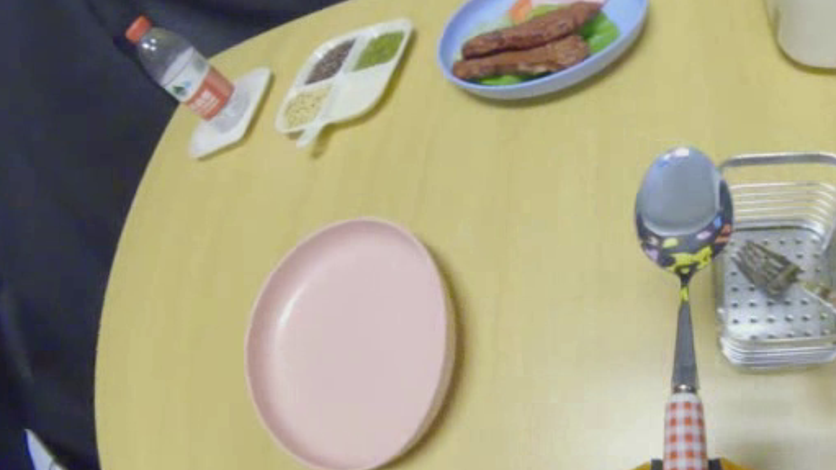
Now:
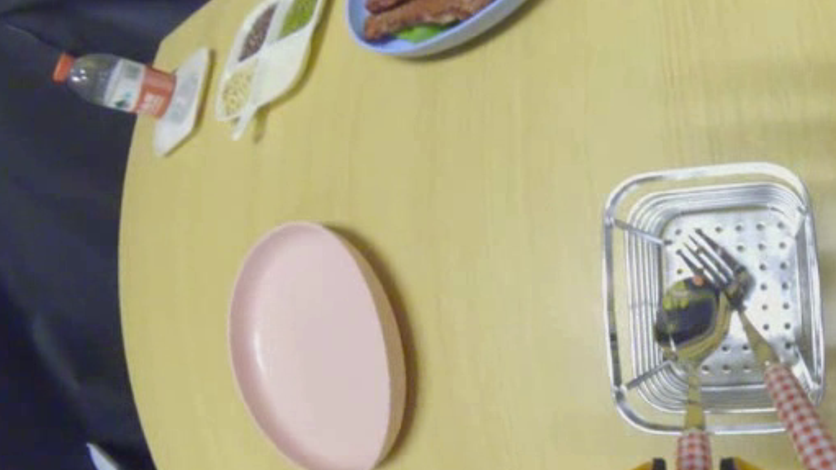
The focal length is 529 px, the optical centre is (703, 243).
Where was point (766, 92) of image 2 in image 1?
[797, 151]
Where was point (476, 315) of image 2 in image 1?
[532, 316]
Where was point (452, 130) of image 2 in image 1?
[528, 163]
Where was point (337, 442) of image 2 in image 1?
[346, 439]
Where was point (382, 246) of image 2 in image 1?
[446, 257]
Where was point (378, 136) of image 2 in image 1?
[453, 163]
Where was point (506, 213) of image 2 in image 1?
[574, 231]
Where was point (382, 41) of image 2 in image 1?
[471, 82]
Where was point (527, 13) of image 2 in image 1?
[605, 78]
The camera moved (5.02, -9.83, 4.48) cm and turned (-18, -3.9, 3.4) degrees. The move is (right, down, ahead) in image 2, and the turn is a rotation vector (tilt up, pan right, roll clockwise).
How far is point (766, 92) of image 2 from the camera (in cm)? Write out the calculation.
Match in image 1: (797, 151)
Lens distortion: too large to triangulate
Depth ~ 29.0 cm
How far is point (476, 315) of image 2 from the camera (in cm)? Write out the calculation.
Match in image 1: (532, 316)
Lens distortion: too large to triangulate
Depth ~ 30.6 cm
